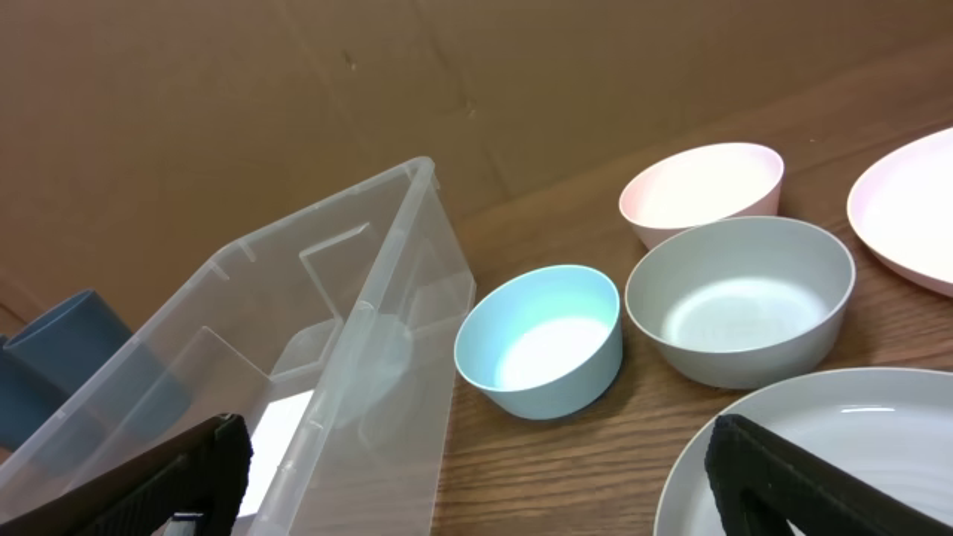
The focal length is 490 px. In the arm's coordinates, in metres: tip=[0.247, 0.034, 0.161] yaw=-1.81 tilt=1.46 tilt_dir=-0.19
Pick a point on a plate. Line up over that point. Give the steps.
Plate: pixel (868, 416)
Spot straight below the gripper: below the image
Gap right in the image ≈ 0.126 m
Gap up in the image ≈ 0.095 m
Image right, in the arm's axes = (cos(yaw), sin(yaw)) = (cos(-1.81), sin(-1.81)) = (-0.237, -0.972)
Image up, in the arm's axes = (-sin(yaw), cos(yaw)) = (0.972, -0.237)
Move = gap right × image right + gap up × image up = 0.126 × (-0.237, -0.972) + 0.095 × (0.972, -0.237) = (0.062, -0.145) m
New position = tip + move = (0.247, 0.034) + (0.062, -0.145) = (0.309, -0.111) m
Distance to move = √(0.062² + (-0.145)²) = 0.158 m
Lined up to begin with (within 0.02 m)? 0.158 ≥ 0.02, so no
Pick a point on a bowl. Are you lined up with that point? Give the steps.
Bowl: pixel (739, 289)
Spot straight below the gripper: below the image
Gap right in the image ≈ 0.118 m
Gap up in the image ≈ 0.211 m
Image right, in the arm's axes = (cos(yaw), sin(yaw)) = (cos(-1.81), sin(-1.81)) = (-0.237, -0.972)
Image up, in the arm's axes = (-sin(yaw), cos(yaw)) = (0.972, -0.237)
Move = gap right × image right + gap up × image up = 0.118 × (-0.237, -0.972) + 0.211 × (0.972, -0.237) = (0.177, -0.165) m
New position = tip + move = (0.247, 0.034) + (0.177, -0.165) = (0.424, -0.131) m
Distance to move = √(0.177² + (-0.165)²) = 0.242 m
Lined up (within 0.02 m)? 0.242 ≥ 0.02, so no
